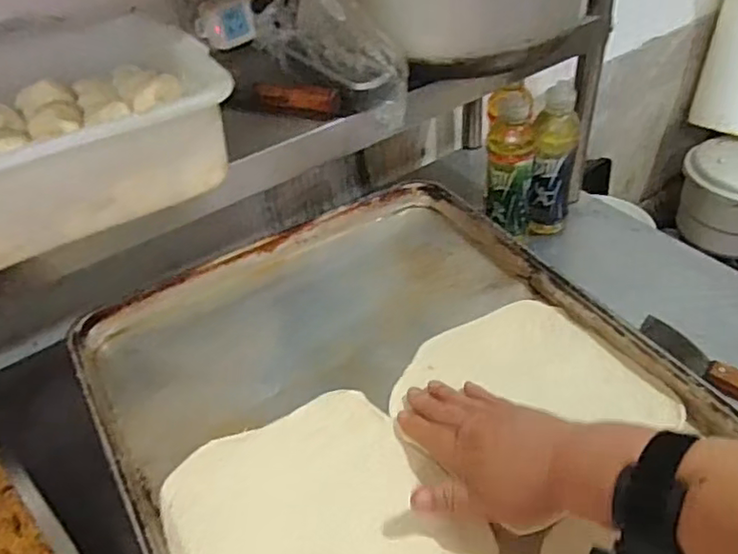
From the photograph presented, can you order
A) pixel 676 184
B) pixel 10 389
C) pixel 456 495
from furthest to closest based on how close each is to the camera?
pixel 676 184, pixel 10 389, pixel 456 495

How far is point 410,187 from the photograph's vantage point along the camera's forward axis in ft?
2.317

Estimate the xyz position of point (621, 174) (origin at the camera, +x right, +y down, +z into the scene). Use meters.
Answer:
(0.675, -0.271, 1.622)

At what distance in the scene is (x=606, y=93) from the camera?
1.448m

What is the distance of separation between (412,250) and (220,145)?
0.705 feet

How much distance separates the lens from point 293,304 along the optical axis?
61.4 cm

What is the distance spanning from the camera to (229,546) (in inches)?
16.57

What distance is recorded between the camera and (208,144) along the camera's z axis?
1.849ft

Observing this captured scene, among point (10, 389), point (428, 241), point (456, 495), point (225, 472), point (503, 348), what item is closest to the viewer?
point (456, 495)

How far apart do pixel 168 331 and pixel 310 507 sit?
0.809 ft

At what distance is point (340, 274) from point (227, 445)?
0.713ft

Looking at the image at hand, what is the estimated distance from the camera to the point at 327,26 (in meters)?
0.650

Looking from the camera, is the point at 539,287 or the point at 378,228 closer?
the point at 539,287

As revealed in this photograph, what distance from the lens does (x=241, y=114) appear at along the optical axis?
683 mm

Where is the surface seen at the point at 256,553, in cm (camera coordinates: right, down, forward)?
(-7.7, 19.1, 41.7)

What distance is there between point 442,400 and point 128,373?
0.939 feet

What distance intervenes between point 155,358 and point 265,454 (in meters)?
0.164

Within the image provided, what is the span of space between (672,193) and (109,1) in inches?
59.96

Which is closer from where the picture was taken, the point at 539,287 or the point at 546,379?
the point at 546,379

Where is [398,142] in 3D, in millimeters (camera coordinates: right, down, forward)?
(58, -247, 1168)

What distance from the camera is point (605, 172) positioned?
1.476 meters

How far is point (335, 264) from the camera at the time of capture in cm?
64.4

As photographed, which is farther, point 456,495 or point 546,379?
point 546,379
